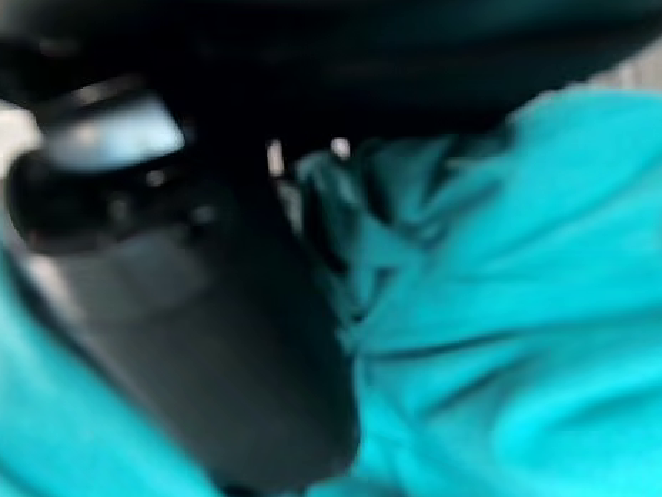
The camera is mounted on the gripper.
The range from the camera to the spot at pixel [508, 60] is 9.4 cm.
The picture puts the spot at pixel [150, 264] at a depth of 6.7 cm.
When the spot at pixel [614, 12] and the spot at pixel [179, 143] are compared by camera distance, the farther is the spot at pixel [614, 12].
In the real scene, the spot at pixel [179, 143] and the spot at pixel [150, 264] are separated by 1.9 cm, point to point.
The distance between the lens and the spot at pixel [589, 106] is 10.3 cm.
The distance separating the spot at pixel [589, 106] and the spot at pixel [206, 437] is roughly 11.6 cm.
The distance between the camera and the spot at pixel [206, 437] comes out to 8.7 cm.
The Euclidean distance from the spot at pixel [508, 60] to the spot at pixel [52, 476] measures 13.3 cm.
